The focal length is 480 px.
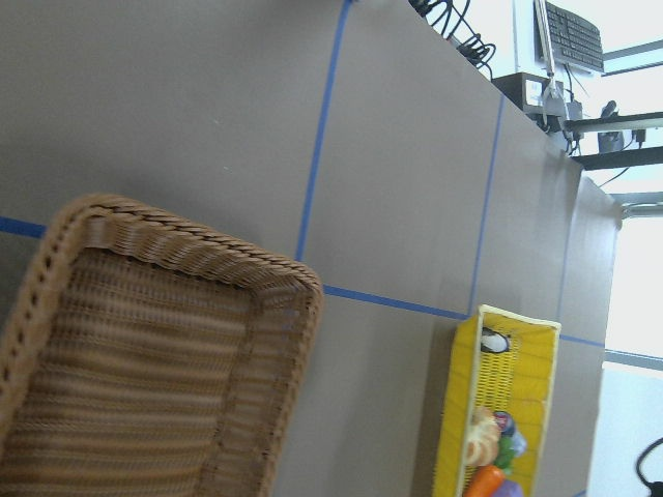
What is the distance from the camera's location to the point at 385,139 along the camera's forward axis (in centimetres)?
63.1

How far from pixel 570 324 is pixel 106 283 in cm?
107.7

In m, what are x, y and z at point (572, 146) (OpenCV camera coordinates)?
(0.590, -0.255, 1.177)

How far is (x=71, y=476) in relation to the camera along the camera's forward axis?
1.211 ft

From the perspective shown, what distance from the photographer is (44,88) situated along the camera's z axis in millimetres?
351

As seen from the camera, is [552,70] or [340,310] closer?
[340,310]

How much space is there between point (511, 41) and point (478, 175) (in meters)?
0.573

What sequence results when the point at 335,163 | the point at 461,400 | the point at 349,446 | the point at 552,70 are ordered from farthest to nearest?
the point at 552,70, the point at 461,400, the point at 349,446, the point at 335,163

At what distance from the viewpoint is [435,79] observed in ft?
2.319

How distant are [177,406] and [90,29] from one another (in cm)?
32.1

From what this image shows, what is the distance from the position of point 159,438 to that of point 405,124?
48.5cm

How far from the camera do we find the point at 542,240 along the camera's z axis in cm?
100.4

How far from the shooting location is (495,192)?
85.2 cm

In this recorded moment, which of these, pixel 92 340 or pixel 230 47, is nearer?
pixel 92 340

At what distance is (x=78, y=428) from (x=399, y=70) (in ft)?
1.804

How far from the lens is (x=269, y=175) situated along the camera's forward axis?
50.1 centimetres

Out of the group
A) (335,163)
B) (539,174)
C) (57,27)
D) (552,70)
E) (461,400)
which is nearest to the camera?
(57,27)

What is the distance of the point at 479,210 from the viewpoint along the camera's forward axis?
2.669 ft

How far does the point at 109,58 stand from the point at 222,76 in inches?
4.09

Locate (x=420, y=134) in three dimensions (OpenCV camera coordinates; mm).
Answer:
(126, -166, 685)

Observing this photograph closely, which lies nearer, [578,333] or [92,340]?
[92,340]

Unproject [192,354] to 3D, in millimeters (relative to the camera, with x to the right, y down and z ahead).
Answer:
(-127, 95, 439)

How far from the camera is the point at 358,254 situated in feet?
1.982
